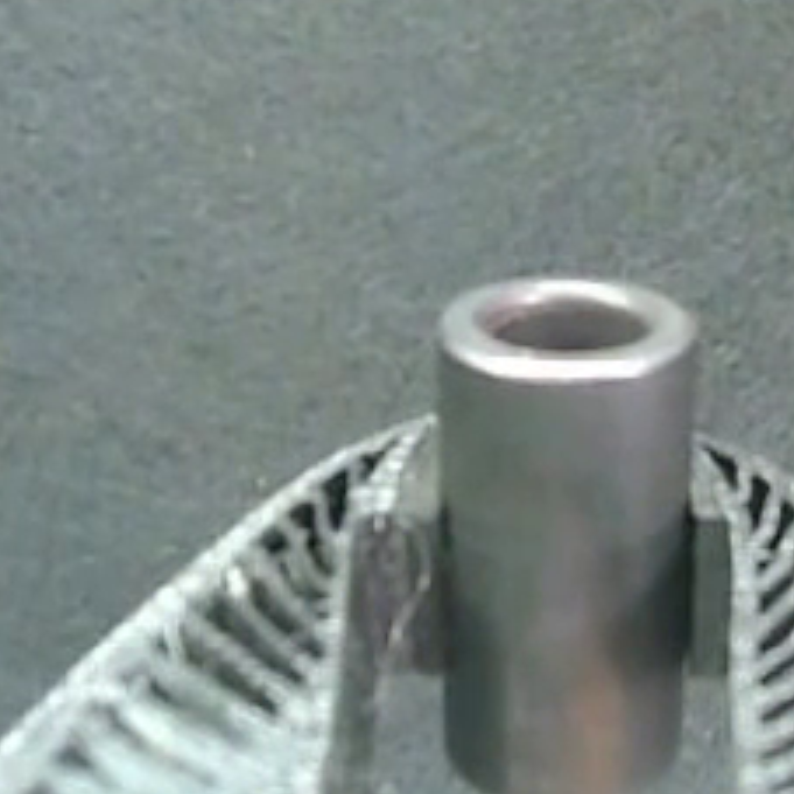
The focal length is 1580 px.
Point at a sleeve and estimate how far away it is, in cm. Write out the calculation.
Location: (564, 561)
Endpoints: (443, 538), (691, 542)
Size in pixels = √((691 − 443)² + (542 − 538)²) = 248 px
Real size ≈ 1.9 cm
Distance from the camera = focal length × real size ÷ size in pixels = 1580 × 1.9 ÷ 248 = 12.1 cm
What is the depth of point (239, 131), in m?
0.198
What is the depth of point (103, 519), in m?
0.174
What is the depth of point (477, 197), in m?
0.199
